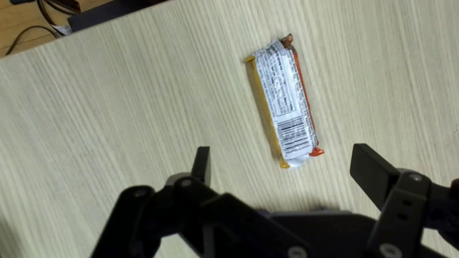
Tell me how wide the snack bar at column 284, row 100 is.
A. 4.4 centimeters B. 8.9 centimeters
A
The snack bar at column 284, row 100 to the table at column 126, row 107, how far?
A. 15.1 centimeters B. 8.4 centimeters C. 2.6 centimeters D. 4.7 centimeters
A
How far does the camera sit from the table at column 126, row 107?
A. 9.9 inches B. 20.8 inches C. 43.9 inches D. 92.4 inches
A
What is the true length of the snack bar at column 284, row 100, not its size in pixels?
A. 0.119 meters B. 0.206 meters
A
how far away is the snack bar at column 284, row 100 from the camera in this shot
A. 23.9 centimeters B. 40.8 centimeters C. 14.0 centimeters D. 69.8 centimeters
A
